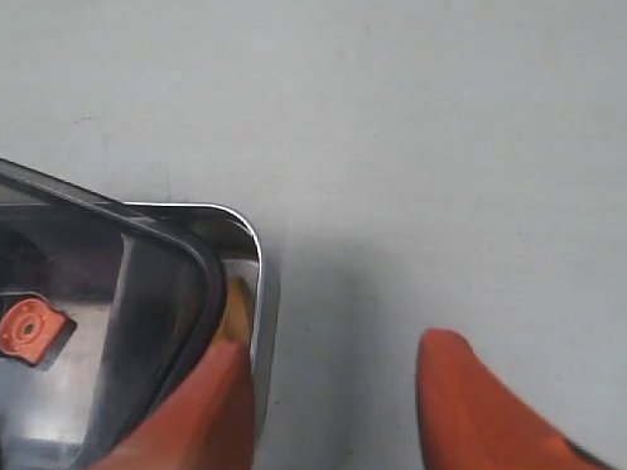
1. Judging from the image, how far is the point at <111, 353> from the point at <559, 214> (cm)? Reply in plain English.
Straight line: 25.5cm.
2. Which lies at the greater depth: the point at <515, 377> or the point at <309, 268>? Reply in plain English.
It would be the point at <309, 268>.
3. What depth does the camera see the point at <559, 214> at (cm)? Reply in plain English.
Around 35.4cm.
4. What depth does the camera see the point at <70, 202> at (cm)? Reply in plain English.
The depth is 35.0cm.
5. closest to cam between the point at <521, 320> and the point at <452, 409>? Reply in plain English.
The closer one is the point at <452, 409>.
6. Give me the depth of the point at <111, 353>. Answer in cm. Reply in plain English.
31.9cm from the camera.
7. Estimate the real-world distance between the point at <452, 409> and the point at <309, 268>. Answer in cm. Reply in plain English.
I'd say 29.3cm.
